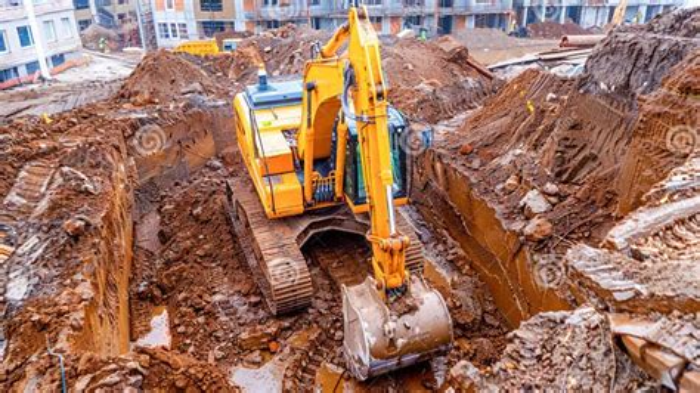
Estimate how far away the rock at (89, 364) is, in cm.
453.1
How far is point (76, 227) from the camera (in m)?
6.602
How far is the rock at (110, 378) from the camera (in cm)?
427.7
